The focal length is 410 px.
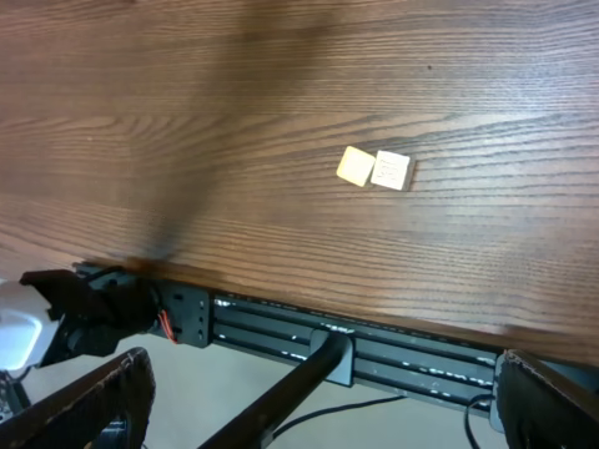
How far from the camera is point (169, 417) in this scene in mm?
1820

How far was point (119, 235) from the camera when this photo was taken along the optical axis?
0.570 metres

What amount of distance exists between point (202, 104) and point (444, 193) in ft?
0.988

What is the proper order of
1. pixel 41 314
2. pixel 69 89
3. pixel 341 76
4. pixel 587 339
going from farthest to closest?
pixel 69 89 > pixel 341 76 > pixel 41 314 > pixel 587 339

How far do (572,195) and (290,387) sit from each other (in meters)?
0.278

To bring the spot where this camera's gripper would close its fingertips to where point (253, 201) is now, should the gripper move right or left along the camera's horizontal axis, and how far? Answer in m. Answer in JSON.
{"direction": "left", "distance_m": 0.056}

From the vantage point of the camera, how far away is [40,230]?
651 millimetres

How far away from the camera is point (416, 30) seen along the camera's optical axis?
36.9 centimetres

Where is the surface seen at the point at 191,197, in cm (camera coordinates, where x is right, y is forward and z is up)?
(-13.2, 50.7, 3.3)

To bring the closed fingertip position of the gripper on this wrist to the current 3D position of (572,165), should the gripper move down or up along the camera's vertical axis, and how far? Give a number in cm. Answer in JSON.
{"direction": "up", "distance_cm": 8.3}

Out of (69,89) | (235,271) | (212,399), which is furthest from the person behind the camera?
(212,399)

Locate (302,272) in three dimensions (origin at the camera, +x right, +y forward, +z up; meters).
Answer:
(0.004, 0.441, -0.052)

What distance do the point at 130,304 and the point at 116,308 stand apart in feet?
0.072

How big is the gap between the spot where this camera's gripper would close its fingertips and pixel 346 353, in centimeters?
31.7

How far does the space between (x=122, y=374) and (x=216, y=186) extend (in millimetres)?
416

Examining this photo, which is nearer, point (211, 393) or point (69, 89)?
point (69, 89)

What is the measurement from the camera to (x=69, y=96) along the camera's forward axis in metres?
0.600

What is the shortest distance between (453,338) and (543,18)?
11.27 inches

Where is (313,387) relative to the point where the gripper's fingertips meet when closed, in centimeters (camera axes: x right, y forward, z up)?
(0.7, 24.9, -10.4)

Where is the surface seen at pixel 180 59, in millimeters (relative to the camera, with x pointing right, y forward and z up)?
(-145, 502, 202)

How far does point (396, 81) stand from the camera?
0.381 m

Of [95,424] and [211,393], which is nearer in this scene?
[95,424]

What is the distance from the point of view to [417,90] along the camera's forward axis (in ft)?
1.221

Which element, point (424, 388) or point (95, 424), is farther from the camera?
point (424, 388)

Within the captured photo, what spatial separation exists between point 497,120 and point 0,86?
0.748 meters

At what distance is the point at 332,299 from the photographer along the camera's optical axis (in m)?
0.426

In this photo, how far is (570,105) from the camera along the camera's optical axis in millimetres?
315
